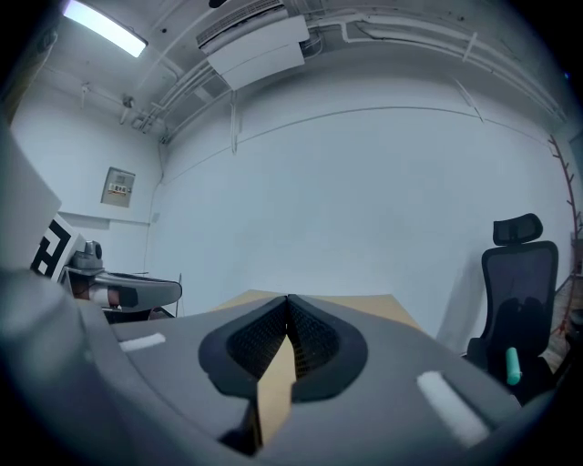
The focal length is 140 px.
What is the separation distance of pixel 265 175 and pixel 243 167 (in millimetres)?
255

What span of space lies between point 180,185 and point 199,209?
2.032 ft

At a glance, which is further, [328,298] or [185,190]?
[185,190]

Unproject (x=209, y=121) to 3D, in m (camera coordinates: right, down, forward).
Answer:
(-1.037, -1.404, 1.380)

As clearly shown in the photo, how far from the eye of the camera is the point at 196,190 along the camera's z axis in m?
1.293

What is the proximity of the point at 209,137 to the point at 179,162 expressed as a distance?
620 millimetres

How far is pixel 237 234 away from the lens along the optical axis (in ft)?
3.457

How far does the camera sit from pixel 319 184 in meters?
0.875

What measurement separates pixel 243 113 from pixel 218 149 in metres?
0.505

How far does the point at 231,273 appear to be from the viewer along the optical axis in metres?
1.042

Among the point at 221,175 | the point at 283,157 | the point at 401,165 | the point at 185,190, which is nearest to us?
the point at 401,165

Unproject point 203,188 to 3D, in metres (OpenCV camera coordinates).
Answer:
(-0.878, -0.412, 1.251)

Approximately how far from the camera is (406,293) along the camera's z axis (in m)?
0.636

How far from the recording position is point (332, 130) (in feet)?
2.865

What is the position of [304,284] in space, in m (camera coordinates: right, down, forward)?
(0.096, 0.357, 0.851)

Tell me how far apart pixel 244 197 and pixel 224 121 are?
1.097 metres

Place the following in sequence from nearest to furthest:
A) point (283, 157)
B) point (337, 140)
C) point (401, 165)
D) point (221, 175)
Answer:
point (401, 165) < point (337, 140) < point (283, 157) < point (221, 175)

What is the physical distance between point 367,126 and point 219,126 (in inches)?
60.87

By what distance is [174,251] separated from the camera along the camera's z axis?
1354 mm

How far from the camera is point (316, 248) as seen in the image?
848 mm

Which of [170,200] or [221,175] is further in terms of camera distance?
[170,200]

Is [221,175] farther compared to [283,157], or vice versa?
[221,175]

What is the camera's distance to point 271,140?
1037mm
